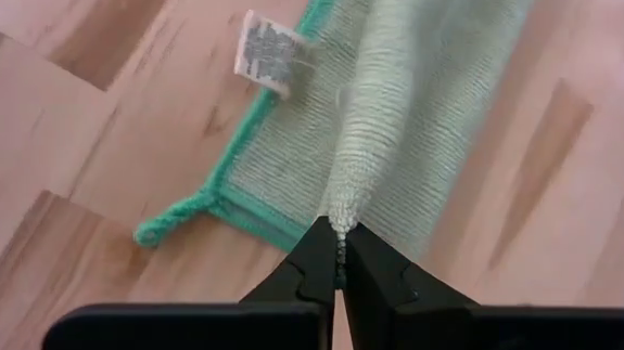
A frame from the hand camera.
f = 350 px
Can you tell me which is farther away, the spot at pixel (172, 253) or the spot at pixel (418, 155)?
The spot at pixel (418, 155)

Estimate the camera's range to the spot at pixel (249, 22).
~0.143 m

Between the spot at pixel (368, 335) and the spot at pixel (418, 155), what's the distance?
~0.106 m

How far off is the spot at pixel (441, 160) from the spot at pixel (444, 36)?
~0.059 m

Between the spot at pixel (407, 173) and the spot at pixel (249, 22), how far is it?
~0.095 m

